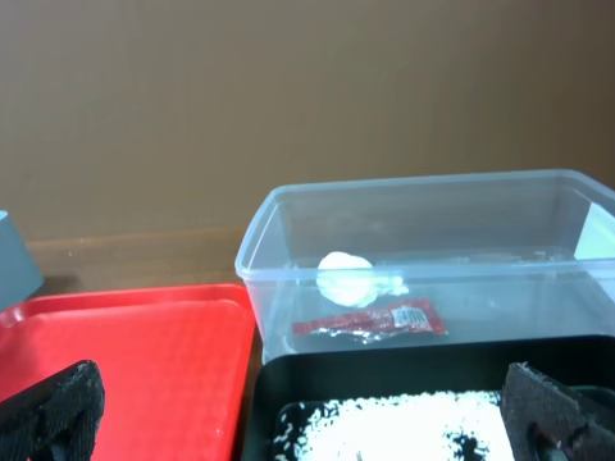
### Depth of the spot at pixel (359, 252) minus depth of the red sauce packet seen at (370, 324)? Answer in cm.
17.1 cm

### Estimate the true distance between the red sauce packet seen at (370, 324) and the spot at pixel (359, 252). Answer in cm.
17.7 cm

### How much more remote from the camera is the spot at pixel (525, 44) than the spot at pixel (0, 430)? Answer in cm.
46.2 cm

### Let me know the depth of the spot at pixel (276, 22). Answer in cm.
52.2 cm

